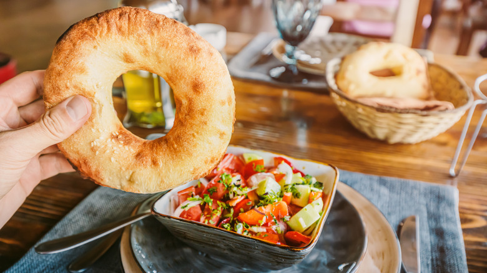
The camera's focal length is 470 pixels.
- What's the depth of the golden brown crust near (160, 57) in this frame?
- I'd say 460 millimetres.
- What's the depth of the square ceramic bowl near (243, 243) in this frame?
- I'd say 433 millimetres.
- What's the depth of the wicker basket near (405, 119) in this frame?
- I'd say 620 millimetres.
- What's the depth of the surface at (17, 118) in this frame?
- I'd say 572 millimetres.
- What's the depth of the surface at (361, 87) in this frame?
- I'd say 702 millimetres.
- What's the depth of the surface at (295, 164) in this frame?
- I'd say 538 millimetres.
